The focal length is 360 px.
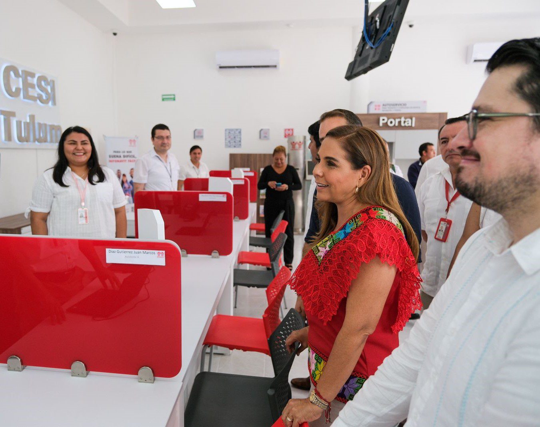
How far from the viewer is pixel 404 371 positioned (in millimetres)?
786

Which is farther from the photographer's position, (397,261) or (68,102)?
(68,102)

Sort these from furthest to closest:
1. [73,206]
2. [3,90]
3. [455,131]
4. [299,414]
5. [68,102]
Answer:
1. [68,102]
2. [3,90]
3. [73,206]
4. [455,131]
5. [299,414]

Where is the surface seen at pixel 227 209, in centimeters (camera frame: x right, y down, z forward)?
(-29, -3, 243)

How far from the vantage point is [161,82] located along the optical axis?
6.95 meters

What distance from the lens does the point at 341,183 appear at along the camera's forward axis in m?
1.17

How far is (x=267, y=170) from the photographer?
4793mm

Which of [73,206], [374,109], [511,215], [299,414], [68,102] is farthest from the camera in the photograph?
[374,109]

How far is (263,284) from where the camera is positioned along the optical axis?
111 inches

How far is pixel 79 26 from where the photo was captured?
18.7ft

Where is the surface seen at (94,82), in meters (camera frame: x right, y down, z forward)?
(-3.06, -2.28, 6.24)

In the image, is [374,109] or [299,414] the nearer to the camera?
[299,414]

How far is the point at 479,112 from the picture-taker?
57 cm

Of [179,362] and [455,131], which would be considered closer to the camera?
[179,362]

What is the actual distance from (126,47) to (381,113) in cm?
495

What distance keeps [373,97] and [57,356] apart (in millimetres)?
6656

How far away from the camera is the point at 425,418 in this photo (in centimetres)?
65

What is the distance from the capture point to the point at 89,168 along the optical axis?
8.41ft

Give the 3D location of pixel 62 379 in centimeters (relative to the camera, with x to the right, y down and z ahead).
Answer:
(-66, 52, 113)

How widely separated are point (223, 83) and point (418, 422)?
6.99m

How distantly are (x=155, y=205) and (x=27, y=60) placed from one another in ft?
11.7

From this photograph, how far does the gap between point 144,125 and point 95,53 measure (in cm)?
144

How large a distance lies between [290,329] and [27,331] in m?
0.94
